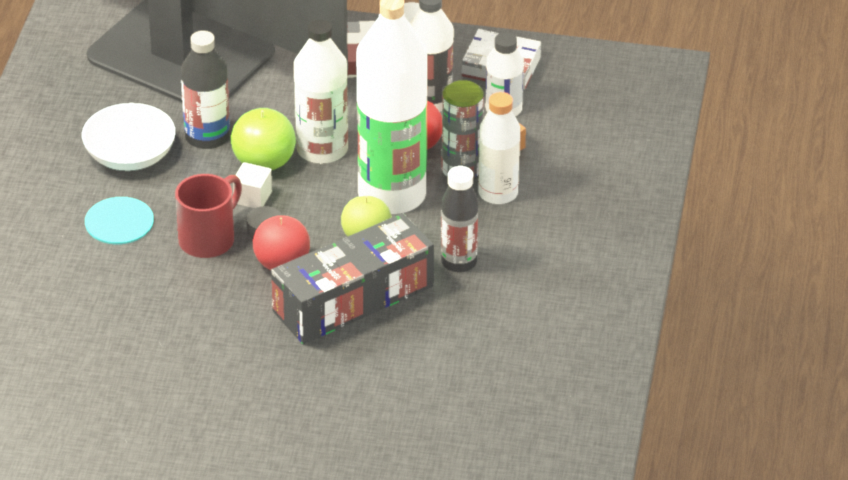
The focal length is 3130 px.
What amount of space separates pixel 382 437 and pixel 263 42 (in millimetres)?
768

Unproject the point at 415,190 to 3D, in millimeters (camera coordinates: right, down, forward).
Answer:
(-11, -64, 4041)

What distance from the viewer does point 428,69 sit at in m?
4.16

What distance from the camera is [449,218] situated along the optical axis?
391.4 centimetres

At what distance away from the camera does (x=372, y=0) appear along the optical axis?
18.960 ft

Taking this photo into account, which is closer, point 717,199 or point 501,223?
point 501,223

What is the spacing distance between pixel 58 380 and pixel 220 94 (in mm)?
489

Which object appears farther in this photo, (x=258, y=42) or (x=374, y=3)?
(x=374, y=3)

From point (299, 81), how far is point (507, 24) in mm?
1717

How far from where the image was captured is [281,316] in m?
3.89

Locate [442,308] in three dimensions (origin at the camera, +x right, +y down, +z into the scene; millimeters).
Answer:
(23, 86, 3920)

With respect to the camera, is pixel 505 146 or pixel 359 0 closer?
pixel 505 146

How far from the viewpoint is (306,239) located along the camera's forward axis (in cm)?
394.3

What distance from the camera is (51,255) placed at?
398.9cm

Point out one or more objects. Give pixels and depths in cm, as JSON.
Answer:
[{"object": "mug", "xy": [206, 214], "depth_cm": 393.8}]

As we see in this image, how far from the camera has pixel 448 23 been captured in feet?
13.57

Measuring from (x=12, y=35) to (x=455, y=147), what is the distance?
72.23 inches

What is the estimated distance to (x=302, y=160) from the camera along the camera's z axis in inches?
162.62
